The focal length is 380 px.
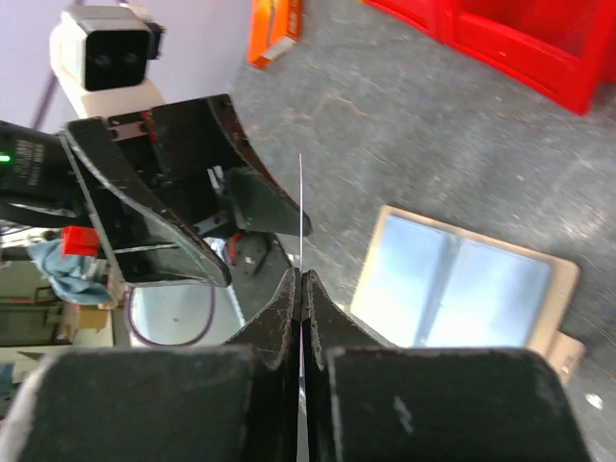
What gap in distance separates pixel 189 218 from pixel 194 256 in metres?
0.08

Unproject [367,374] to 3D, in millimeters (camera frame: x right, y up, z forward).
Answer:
(5, -12, 32)

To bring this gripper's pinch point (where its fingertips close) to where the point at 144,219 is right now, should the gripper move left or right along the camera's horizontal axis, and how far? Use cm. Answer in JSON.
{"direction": "left", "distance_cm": 9.0}

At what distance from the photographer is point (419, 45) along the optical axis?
33.3 centimetres

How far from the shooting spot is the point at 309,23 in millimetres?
482

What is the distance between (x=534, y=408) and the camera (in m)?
0.03

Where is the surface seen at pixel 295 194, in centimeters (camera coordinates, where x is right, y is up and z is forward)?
(-1.4, 4.5, 45.5)

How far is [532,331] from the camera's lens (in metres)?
0.23

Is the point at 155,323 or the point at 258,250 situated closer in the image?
the point at 258,250

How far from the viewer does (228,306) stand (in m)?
0.54

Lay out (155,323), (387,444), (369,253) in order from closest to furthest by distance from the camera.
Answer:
(387,444)
(369,253)
(155,323)

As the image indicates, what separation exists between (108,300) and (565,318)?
4.806 ft

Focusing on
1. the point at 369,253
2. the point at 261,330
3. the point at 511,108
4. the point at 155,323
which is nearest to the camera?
the point at 261,330

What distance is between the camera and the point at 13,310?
430.1 cm

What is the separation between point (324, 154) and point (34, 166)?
267 mm

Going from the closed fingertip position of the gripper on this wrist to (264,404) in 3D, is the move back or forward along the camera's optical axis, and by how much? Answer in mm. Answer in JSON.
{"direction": "back", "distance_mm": 106}

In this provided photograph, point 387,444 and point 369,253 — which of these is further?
point 369,253

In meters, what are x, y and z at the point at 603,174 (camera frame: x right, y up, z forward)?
(0.170, 0.033, 0.213)

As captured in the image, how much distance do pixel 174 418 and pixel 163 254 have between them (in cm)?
19.8

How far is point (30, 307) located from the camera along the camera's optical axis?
436.4 cm

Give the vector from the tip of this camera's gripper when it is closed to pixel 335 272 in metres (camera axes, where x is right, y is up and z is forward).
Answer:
(0.031, -0.023, 0.231)

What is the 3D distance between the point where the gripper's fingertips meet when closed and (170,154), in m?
0.15

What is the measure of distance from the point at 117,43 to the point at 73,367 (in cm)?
24.3

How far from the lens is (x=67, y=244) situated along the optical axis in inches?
38.58

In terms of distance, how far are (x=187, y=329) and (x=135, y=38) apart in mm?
523

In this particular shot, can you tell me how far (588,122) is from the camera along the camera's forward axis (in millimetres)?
222

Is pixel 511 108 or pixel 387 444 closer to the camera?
pixel 387 444
